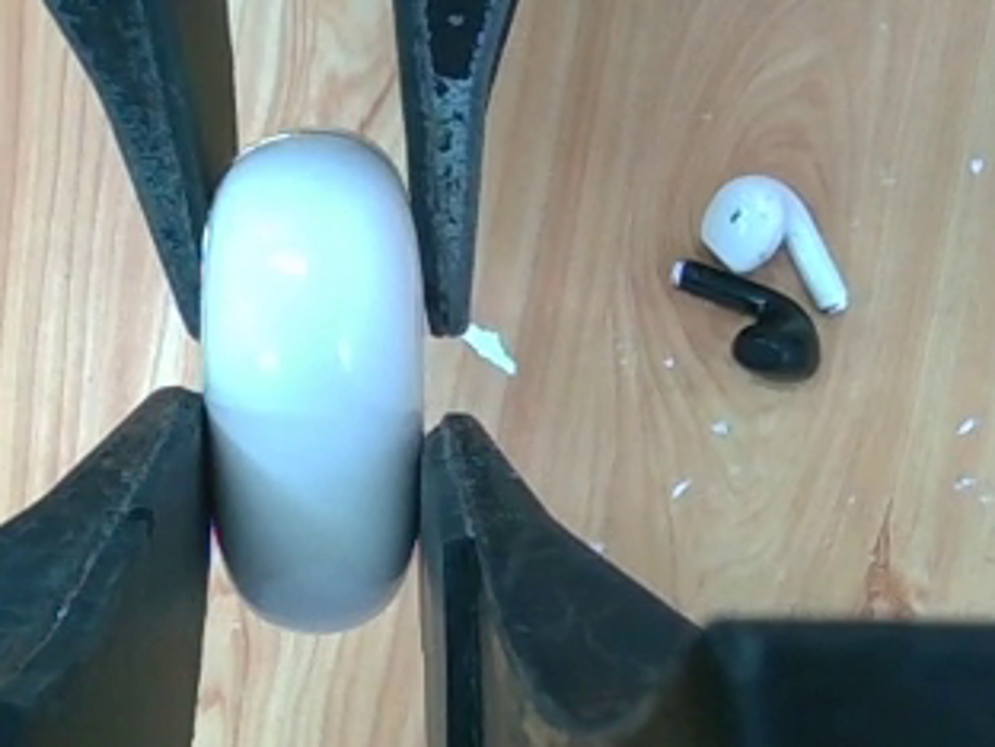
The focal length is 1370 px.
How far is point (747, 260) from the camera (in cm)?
25.3
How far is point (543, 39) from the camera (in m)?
0.266
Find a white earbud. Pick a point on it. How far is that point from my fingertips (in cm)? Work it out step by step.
Where the fingertips would meet: at (314, 433), depth ≈ 14.9 cm
White earbud: at (754, 225), depth ≈ 25.0 cm
Forward = object depth - fingertip depth = 25.0 - 14.9 = 10.1 cm
Right of the fingertips ≈ 7.6 cm
Down from the fingertips ≈ -2.6 cm
Distance = √(forward² + right² + down²) = √(10.1² + 7.6² + (-2.6)²) = 12.9 cm
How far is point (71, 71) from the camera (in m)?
0.284
